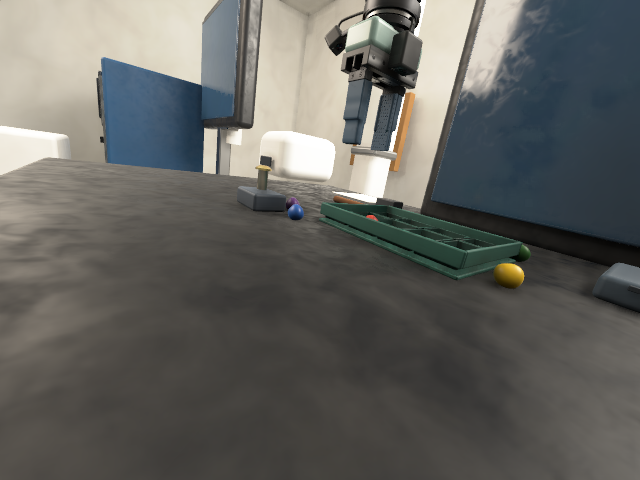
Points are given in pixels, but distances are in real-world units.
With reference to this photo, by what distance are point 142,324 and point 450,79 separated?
256.9 cm

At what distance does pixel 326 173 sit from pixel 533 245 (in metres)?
0.829

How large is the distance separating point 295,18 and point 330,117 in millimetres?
1443

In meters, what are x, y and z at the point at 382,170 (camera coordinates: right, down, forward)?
(0.374, -0.416, 1.573)

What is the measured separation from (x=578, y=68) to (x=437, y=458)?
1.993ft

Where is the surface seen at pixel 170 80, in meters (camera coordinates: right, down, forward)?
(-1.028, -1.096, 1.808)

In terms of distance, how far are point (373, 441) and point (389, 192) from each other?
261.5 cm

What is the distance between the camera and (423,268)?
0.266m

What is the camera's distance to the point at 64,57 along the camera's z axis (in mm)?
2351

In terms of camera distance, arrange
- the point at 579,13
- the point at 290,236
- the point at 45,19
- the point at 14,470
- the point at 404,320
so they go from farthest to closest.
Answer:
the point at 45,19 > the point at 579,13 > the point at 290,236 > the point at 404,320 > the point at 14,470

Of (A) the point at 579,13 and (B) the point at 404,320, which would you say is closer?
(B) the point at 404,320

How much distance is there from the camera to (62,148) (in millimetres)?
1656

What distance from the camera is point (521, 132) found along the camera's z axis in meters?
0.481

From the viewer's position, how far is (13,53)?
2182mm

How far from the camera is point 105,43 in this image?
8.109 ft

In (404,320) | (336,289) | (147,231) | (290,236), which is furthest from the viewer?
(290,236)

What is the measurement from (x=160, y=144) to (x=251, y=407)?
88.32 inches

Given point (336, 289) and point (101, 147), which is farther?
point (101, 147)

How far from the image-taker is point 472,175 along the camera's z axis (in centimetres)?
55.1

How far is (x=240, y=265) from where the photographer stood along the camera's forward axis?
20.5 cm

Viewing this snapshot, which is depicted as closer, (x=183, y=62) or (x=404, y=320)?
(x=404, y=320)

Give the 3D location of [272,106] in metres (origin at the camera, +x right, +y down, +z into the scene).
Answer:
(-0.644, -1.809, 3.565)

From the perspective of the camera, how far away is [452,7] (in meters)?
2.014
